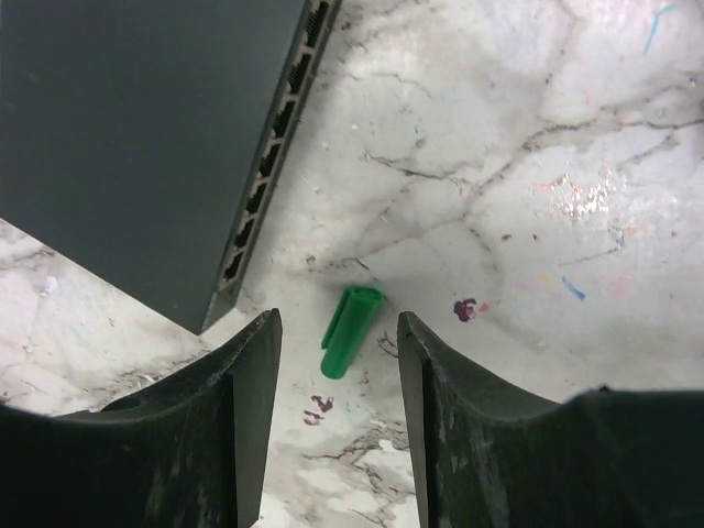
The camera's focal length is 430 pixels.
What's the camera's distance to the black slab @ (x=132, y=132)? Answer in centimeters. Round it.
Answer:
Approximately 14 cm
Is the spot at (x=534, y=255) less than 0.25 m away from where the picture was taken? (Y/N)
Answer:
Y
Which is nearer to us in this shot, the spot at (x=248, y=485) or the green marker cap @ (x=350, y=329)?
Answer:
The spot at (x=248, y=485)
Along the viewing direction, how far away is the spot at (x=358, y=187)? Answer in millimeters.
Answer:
Approximately 152 mm
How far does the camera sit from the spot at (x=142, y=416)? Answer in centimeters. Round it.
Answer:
Approximately 6 cm
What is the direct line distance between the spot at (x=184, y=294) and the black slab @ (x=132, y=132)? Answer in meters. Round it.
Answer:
Approximately 0.06 m
